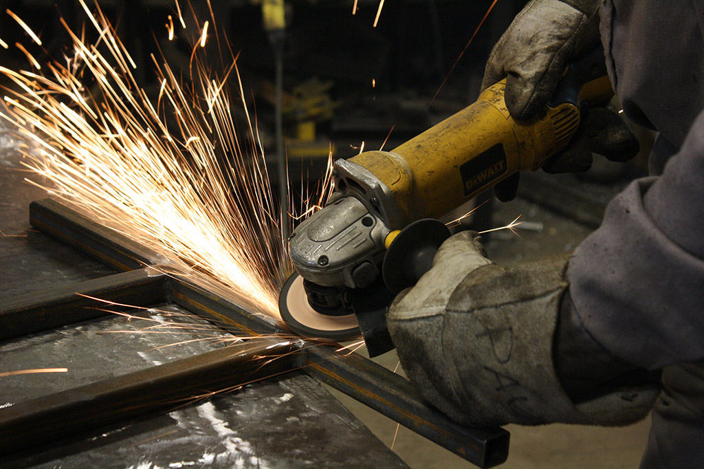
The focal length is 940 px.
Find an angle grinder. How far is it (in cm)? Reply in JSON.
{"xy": [414, 192], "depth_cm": 104.0}
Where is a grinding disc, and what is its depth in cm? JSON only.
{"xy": [312, 317], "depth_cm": 108.1}
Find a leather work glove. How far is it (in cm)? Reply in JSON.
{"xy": [507, 345], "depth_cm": 82.2}
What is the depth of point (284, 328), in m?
1.058
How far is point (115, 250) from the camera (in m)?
1.220
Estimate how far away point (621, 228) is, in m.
0.775
